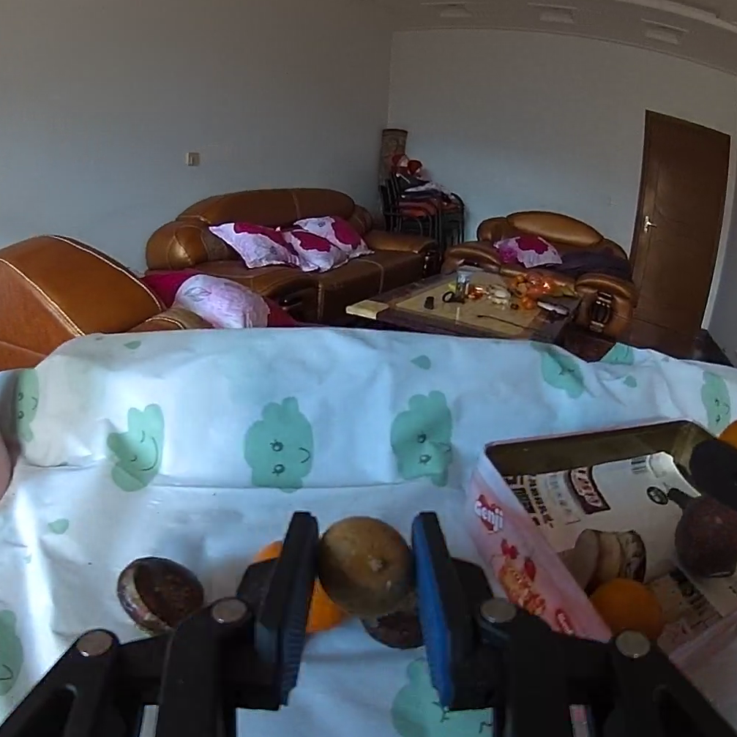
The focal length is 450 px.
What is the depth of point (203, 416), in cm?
27.6
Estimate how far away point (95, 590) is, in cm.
17.8
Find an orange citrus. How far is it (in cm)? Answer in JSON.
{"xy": [325, 615], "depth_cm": 16.6}
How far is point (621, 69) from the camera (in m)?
2.721
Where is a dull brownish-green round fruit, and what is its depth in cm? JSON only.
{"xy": [361, 558], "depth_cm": 10.6}
